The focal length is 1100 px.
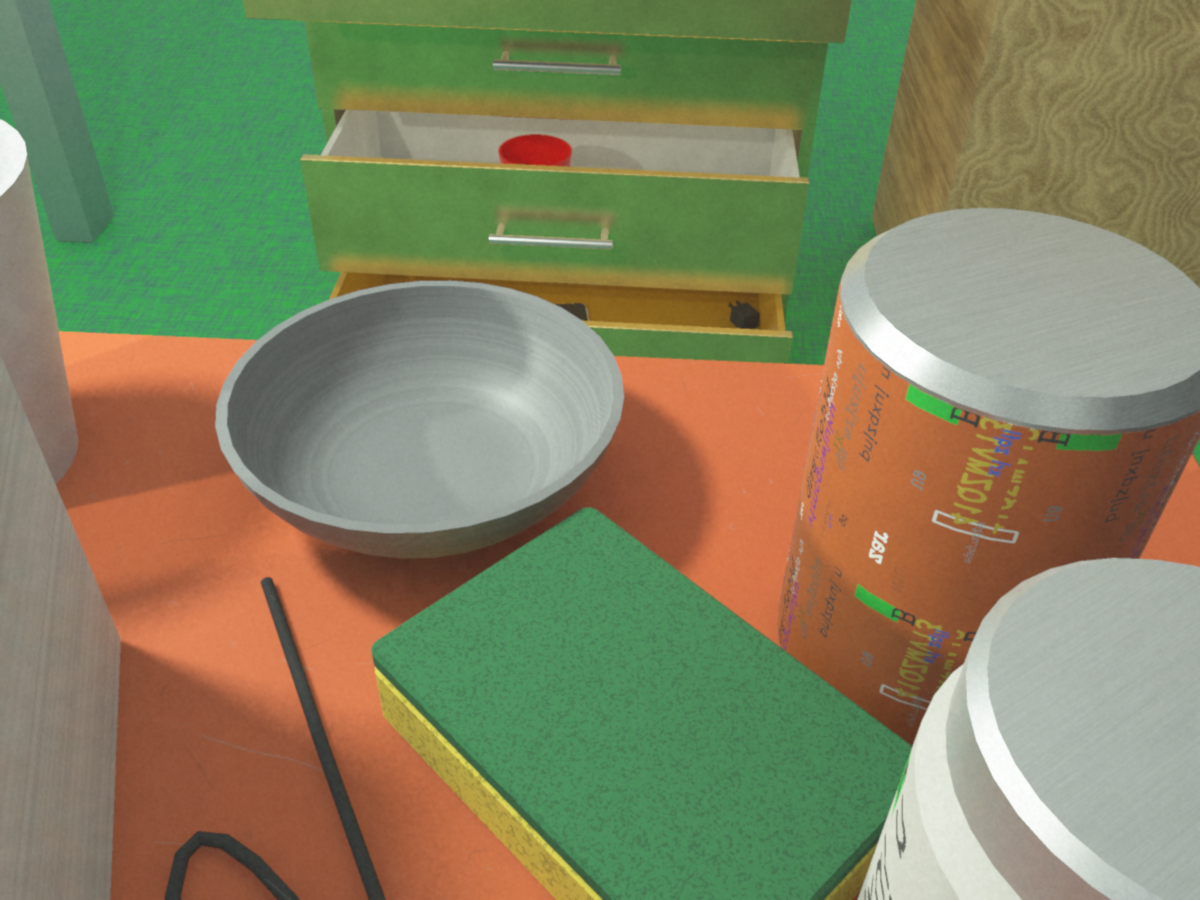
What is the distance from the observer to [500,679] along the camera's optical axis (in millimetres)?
243

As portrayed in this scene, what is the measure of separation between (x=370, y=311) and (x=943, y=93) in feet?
4.158

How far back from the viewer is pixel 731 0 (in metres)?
1.019

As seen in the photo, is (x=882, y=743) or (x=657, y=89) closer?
(x=882, y=743)

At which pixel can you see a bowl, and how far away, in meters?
(420, 416), 0.347 meters

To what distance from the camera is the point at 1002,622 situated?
137 mm

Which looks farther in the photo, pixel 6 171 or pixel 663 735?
pixel 6 171

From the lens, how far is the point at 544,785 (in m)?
0.224

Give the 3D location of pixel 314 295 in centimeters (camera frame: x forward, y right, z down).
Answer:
(163.0, -42.5, -23.0)

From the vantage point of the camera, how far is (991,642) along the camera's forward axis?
0.441 ft

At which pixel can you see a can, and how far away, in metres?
(980, 438), 0.195 metres

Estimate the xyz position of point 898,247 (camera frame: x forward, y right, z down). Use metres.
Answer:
(0.225, 0.061, -0.042)

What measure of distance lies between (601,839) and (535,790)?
1.7 centimetres

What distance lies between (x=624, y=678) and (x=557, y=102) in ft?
3.703

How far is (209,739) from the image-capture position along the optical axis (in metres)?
0.261

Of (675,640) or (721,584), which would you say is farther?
(721,584)

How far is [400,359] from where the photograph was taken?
13.92 inches

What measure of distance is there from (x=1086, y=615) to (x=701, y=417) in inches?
8.73

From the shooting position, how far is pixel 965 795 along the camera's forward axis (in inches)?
5.13
